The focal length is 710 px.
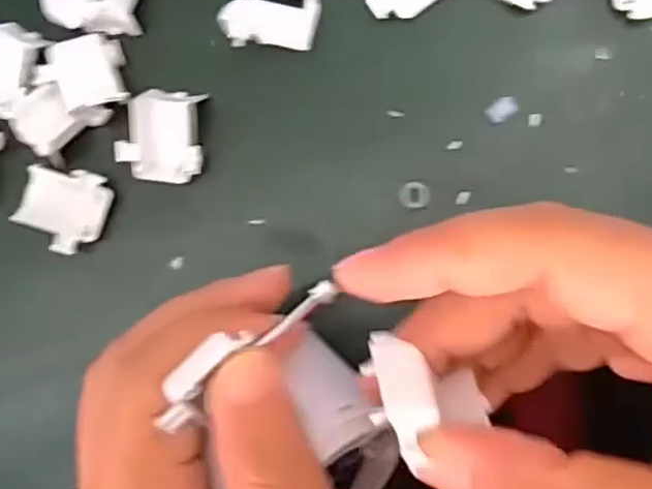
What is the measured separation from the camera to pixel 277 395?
175mm

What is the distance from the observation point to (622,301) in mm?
137

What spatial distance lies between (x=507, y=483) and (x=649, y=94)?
149 millimetres

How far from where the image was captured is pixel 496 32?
24.1 centimetres

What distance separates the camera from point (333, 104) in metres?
0.25

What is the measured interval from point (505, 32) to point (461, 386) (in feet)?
0.42

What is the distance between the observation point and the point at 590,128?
23.5 centimetres

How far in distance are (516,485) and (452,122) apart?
0.443 feet

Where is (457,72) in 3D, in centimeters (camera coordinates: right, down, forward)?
(4.6, -6.0, 24.4)

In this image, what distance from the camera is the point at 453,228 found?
0.495 feet

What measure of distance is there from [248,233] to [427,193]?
6.6 centimetres

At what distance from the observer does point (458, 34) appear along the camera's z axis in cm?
24.3

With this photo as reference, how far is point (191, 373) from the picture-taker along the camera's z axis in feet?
0.56

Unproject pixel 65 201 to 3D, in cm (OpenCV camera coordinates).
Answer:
(-9.3, -1.6, 25.8)

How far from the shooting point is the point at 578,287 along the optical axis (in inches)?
5.46

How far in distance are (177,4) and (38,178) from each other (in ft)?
0.27

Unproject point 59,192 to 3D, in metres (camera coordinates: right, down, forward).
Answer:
(-0.095, -0.019, 0.259)
